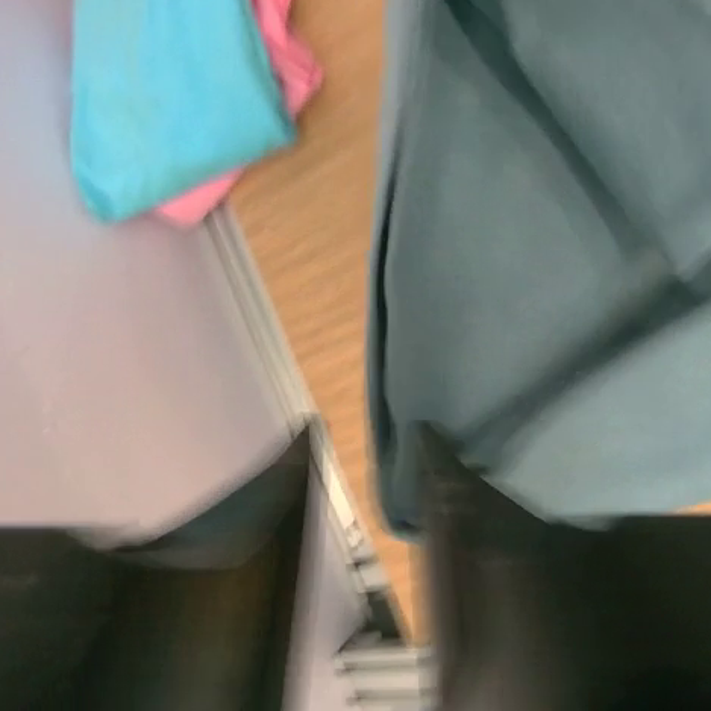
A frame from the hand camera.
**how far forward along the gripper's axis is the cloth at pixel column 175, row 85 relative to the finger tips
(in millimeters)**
Roughly 319 millimeters.

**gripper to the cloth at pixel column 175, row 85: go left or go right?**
Left.

